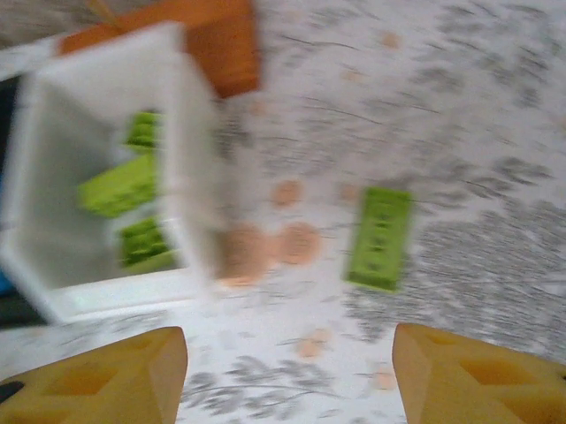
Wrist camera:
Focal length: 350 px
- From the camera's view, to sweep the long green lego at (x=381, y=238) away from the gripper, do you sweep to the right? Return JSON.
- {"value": "yes"}
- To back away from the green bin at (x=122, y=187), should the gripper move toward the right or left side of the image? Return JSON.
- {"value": "right"}
